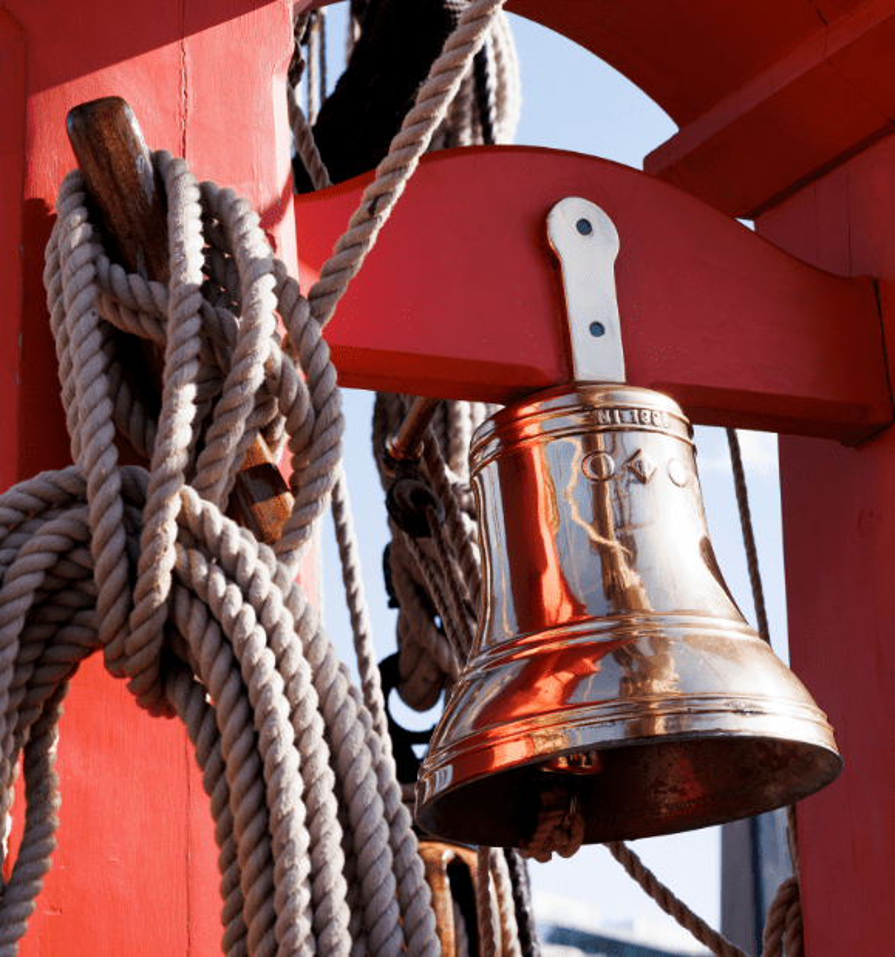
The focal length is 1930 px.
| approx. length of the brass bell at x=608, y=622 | 1.5 ft. |
